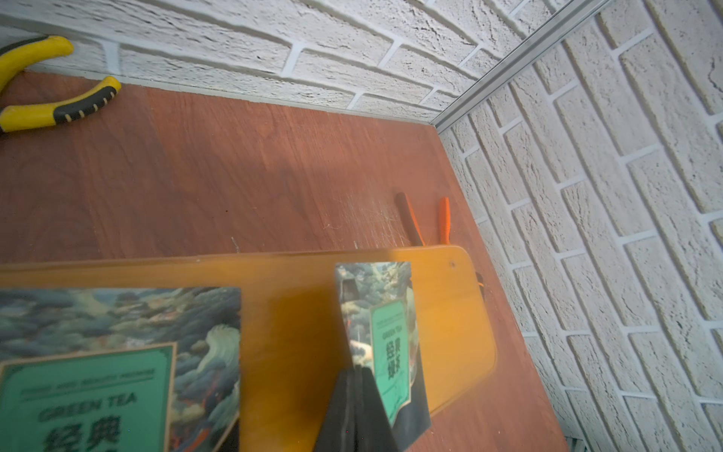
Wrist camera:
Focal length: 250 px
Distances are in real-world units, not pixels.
How far is it from point (394, 396) over to point (131, 338)?
Answer:
about 95 mm
Point (394, 396) or point (494, 29): which one is nearer the camera?
Answer:
point (394, 396)
How far apart, point to point, are point (479, 36) and point (453, 156)?
Answer:
about 251 mm
